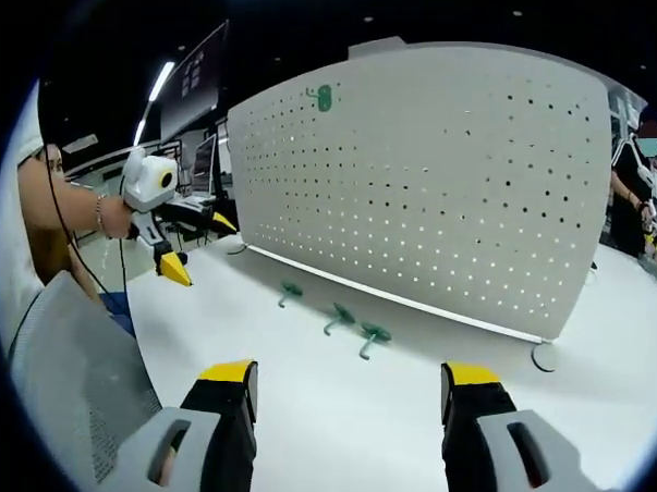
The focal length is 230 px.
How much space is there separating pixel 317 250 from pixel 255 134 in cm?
28.2

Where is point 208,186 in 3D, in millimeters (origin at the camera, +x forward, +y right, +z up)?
(780, -462, 230)

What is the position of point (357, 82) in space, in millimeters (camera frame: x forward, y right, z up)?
(262, 36, 231)

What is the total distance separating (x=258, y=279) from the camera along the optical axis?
44.2 centimetres

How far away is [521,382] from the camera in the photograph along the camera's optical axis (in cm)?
16.3

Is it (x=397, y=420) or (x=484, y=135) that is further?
(x=484, y=135)

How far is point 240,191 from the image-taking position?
0.537 metres

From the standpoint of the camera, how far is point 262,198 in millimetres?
486

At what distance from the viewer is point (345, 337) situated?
286 millimetres

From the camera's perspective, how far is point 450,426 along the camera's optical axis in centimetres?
5.5

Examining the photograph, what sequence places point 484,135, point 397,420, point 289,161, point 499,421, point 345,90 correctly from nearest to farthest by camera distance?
point 499,421 → point 397,420 → point 484,135 → point 345,90 → point 289,161

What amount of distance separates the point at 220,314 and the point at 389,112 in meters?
0.393

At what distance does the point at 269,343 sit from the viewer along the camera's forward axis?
283 millimetres

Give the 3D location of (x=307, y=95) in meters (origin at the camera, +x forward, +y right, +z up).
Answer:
(0.319, -0.038, 0.248)

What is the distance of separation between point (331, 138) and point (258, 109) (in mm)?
207

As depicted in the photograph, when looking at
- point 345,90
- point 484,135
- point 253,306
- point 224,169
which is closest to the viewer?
point 484,135

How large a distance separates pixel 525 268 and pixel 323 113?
14.14 inches

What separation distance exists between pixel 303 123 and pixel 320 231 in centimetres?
19.1

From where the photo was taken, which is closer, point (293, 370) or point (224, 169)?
point (293, 370)

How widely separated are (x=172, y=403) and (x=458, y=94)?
0.491 metres

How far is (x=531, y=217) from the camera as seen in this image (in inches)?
7.30

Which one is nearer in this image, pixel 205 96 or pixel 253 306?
pixel 253 306

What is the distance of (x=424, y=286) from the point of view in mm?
311
